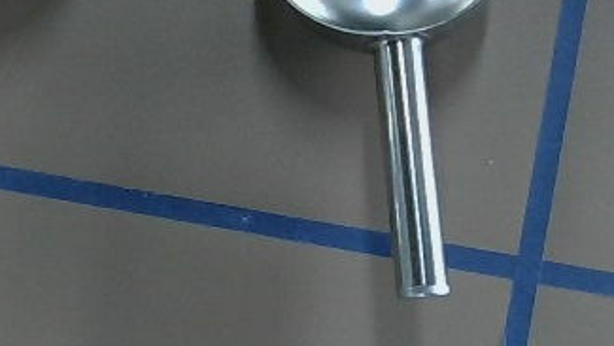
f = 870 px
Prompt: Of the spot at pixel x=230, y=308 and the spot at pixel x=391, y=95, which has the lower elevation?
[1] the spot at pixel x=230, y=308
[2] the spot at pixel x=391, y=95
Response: [1] the spot at pixel x=230, y=308

